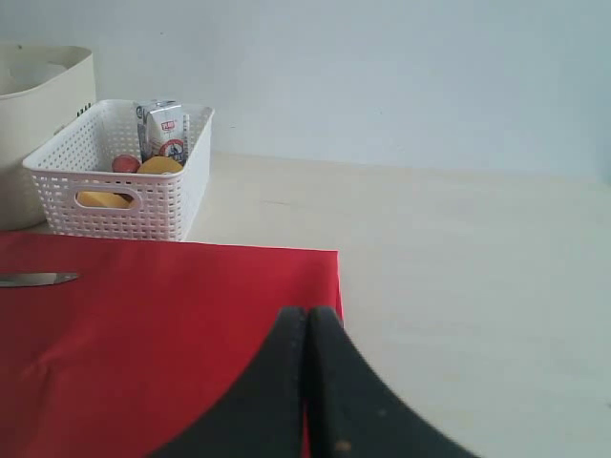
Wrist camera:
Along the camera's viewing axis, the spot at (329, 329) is 10.1 cm out.
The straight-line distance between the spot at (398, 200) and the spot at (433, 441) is 55.3 cm.
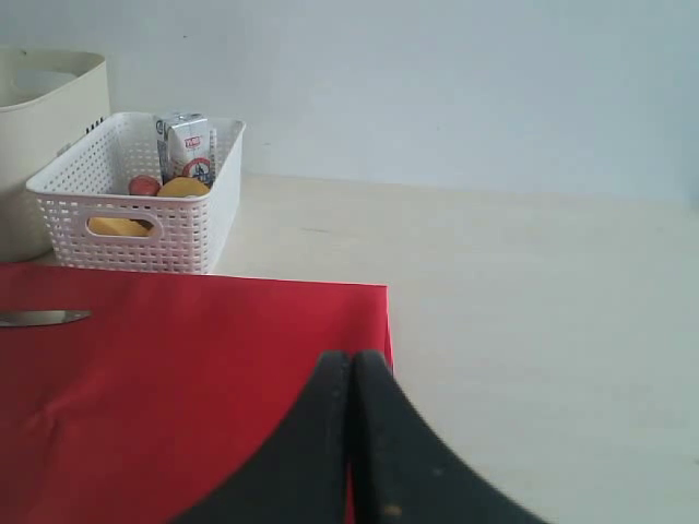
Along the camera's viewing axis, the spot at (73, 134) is 52.1 cm out.
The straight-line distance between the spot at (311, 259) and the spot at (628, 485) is 31.5 cm.
